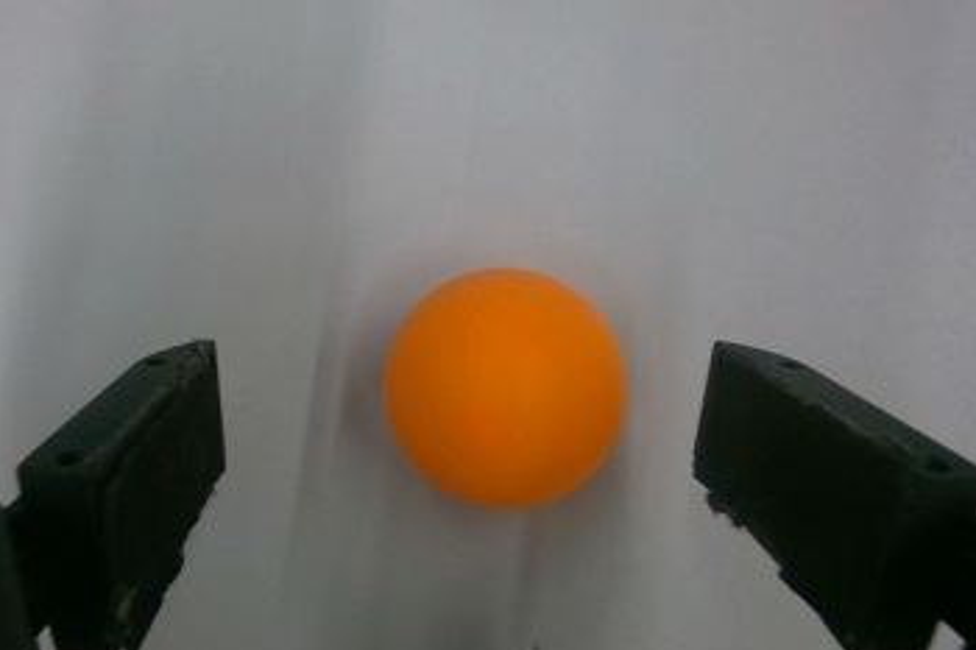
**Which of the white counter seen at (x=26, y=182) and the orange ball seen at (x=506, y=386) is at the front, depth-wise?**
orange ball

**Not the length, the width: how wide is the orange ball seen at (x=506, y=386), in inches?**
1.5

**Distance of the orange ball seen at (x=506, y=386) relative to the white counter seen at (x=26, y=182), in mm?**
126

